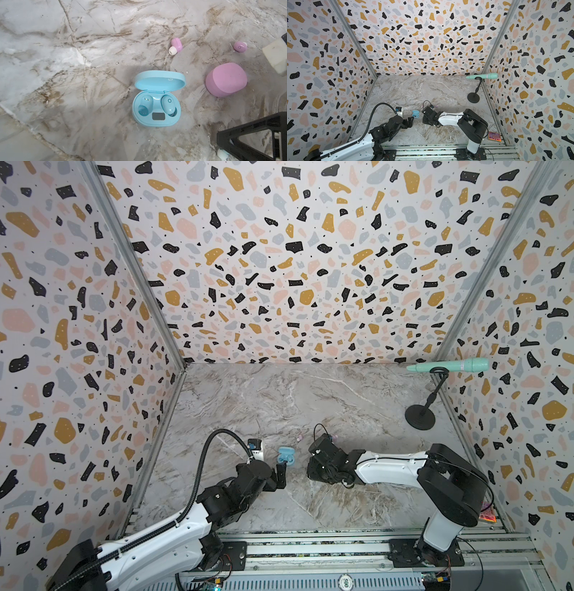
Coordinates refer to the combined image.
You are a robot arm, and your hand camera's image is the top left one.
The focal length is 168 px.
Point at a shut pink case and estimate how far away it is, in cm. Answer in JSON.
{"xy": [226, 79], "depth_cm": 23.1}
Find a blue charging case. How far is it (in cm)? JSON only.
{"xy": [157, 118], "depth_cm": 19.2}
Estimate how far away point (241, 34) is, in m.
0.319
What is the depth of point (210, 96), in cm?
24.5
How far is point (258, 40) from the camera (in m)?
0.324
